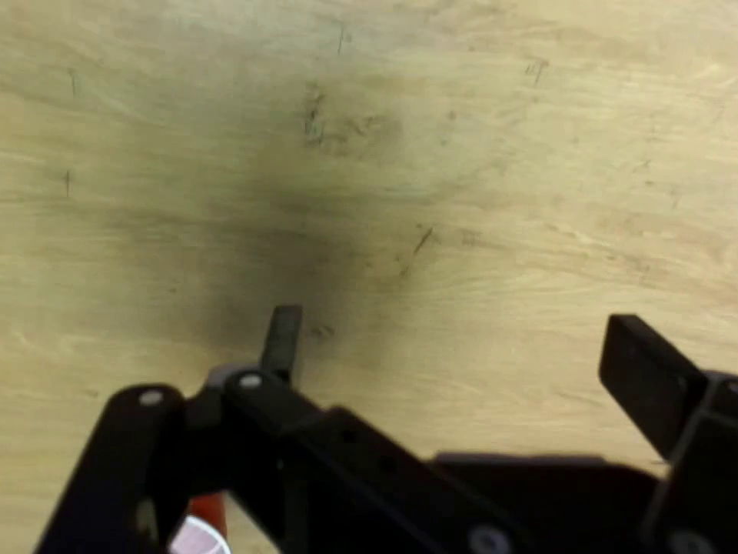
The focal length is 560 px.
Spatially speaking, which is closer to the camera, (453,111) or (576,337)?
(453,111)

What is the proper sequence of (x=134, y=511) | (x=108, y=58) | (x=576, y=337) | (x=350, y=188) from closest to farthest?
(x=134, y=511)
(x=108, y=58)
(x=350, y=188)
(x=576, y=337)

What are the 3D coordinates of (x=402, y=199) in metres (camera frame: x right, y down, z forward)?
(0.022, -0.053, 0.386)

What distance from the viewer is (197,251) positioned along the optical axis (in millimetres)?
380

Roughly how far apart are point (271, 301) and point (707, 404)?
32.6cm

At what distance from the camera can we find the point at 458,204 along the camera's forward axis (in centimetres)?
39.3

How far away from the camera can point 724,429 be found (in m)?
0.098

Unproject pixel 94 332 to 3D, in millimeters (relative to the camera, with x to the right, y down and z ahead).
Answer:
(-198, 40, 396)

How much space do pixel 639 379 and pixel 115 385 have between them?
383mm

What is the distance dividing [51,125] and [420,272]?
0.848 feet

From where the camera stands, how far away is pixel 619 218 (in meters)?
0.419

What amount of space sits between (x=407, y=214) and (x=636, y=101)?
16.4 cm

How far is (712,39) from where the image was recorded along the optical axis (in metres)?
0.366

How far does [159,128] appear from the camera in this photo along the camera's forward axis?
339mm

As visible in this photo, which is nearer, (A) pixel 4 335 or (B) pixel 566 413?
(A) pixel 4 335

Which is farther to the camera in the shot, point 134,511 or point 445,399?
point 445,399

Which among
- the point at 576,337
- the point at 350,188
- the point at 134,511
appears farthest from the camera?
the point at 576,337

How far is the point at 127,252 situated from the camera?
373 millimetres

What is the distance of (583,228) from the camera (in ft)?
1.371

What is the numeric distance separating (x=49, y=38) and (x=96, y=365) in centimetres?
22.6

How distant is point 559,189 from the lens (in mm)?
400

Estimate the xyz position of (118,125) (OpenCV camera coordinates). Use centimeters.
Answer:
(-15.2, -9.2, 33.5)
